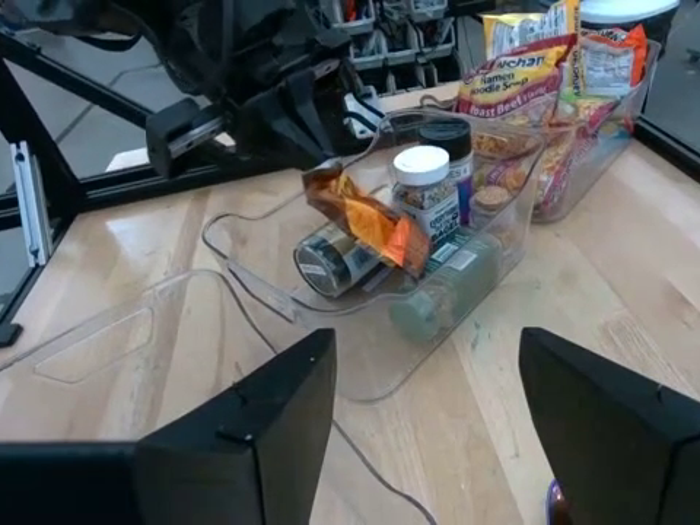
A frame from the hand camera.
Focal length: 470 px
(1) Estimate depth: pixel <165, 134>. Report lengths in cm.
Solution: 29.6 cm
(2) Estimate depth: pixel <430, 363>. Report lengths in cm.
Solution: 35.5 cm
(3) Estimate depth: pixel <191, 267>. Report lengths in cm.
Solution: 51.3 cm
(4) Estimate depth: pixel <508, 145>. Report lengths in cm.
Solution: 44.6 cm
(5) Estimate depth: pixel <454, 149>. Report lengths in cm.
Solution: 38.6 cm
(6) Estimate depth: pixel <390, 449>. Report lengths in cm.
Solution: 30.7 cm
